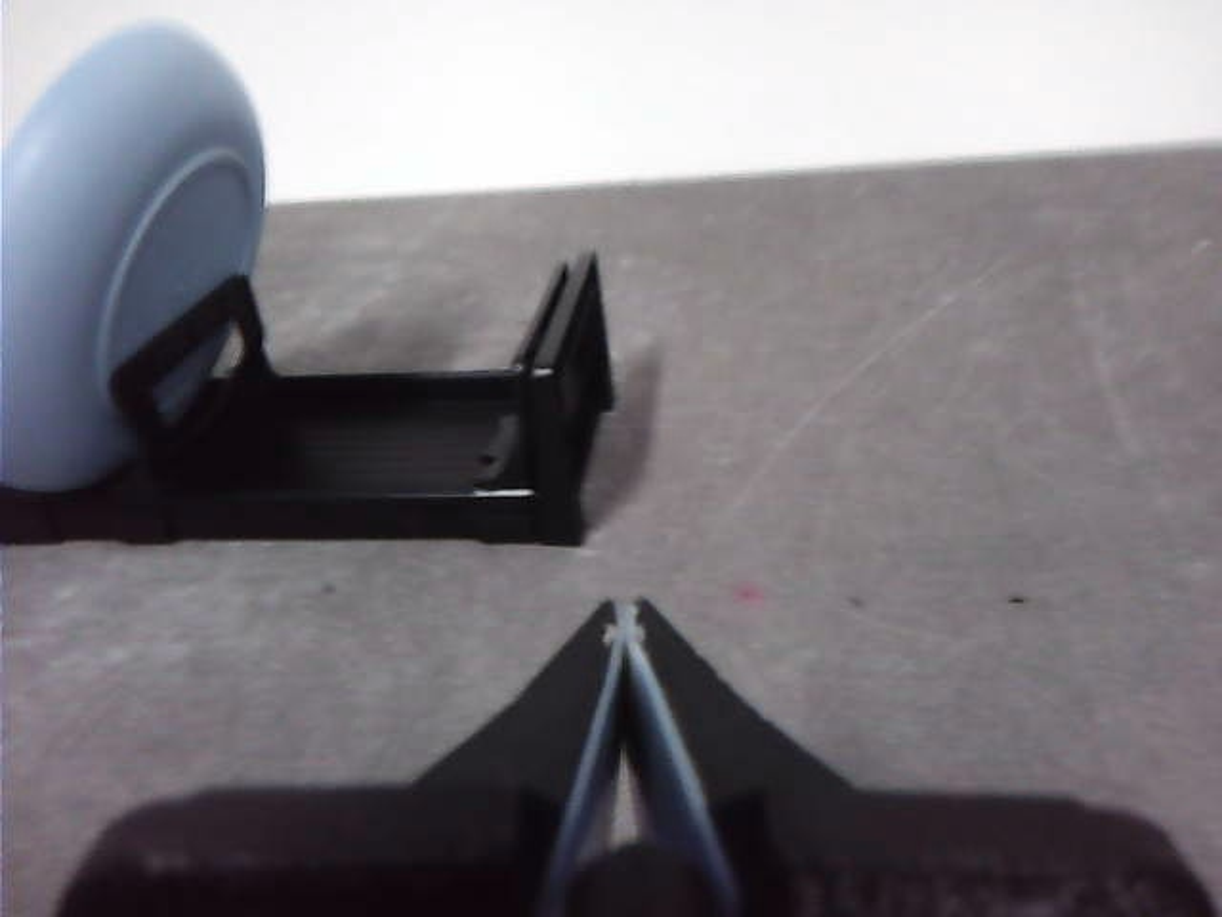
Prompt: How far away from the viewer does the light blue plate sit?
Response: Estimated at 29.4 cm.

